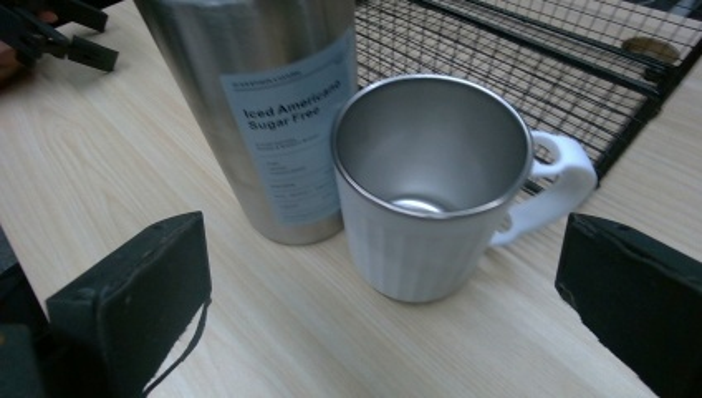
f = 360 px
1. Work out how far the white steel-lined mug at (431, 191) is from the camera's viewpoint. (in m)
Approximately 0.242 m
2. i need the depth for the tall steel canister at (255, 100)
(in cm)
Approximately 14.6 cm
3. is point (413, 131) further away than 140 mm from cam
Yes
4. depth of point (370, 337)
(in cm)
Approximately 20.2 cm
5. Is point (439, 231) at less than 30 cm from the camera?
Yes
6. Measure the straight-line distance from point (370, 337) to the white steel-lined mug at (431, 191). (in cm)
Approximately 10.2 cm
